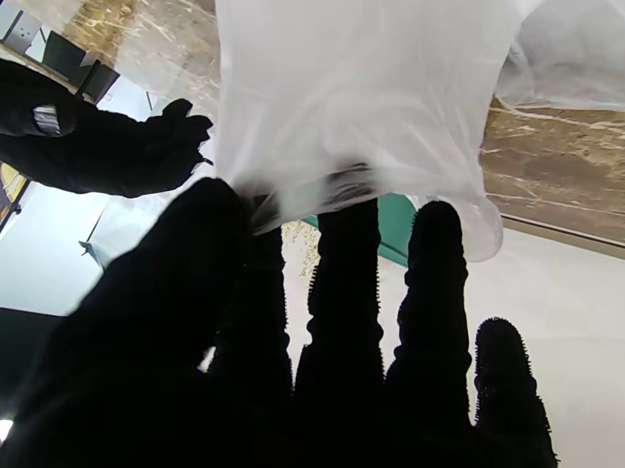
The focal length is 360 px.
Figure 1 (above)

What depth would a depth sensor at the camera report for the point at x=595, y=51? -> Approx. 207 mm.
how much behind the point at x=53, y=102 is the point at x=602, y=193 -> Approx. 174 mm.
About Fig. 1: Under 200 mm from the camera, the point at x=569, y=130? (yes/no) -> No.
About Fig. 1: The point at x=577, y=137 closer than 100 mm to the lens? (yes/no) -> No.
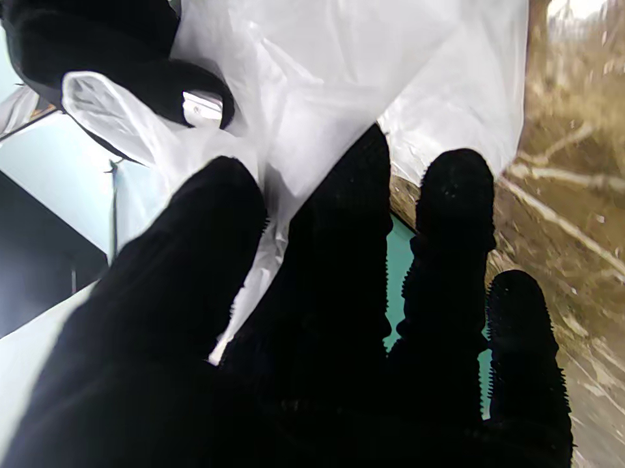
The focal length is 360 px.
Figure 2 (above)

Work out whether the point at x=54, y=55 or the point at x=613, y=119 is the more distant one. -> The point at x=54, y=55.
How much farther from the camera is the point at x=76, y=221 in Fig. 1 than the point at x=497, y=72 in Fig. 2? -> 2499 mm.
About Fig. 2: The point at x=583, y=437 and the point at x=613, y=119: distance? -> Approx. 282 mm.
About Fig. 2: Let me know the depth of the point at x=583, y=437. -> Approx. 274 mm.
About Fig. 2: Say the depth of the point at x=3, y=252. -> Approx. 2748 mm.
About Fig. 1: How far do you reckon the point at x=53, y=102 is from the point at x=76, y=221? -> Approx. 2927 mm.
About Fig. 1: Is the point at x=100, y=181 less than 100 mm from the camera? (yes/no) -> No.
